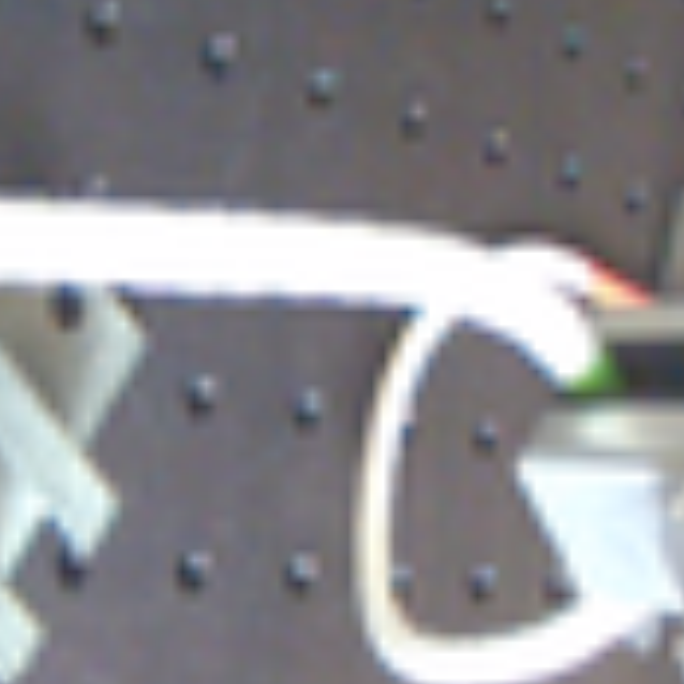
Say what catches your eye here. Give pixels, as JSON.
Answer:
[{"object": "cable", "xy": [112, 241]}]

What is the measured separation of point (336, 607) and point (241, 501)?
28 millimetres

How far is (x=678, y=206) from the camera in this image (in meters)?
0.329

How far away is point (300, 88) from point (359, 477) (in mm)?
61

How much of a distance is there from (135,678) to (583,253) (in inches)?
5.54

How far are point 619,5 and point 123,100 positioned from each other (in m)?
0.147

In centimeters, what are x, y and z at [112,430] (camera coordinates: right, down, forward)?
(-4.2, 1.2, 22.5)

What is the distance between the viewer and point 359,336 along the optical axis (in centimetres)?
26.1

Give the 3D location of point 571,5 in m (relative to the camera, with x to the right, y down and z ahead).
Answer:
(0.057, -0.063, 0.307)

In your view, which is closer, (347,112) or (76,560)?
(76,560)

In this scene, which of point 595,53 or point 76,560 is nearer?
point 76,560

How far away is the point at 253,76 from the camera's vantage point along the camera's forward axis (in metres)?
0.248

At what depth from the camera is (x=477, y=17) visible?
11.30 inches

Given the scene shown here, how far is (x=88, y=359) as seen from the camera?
22.0 centimetres

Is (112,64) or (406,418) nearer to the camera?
(112,64)

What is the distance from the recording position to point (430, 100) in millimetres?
276

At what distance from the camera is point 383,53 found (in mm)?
269

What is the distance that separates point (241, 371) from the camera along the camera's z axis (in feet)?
0.796
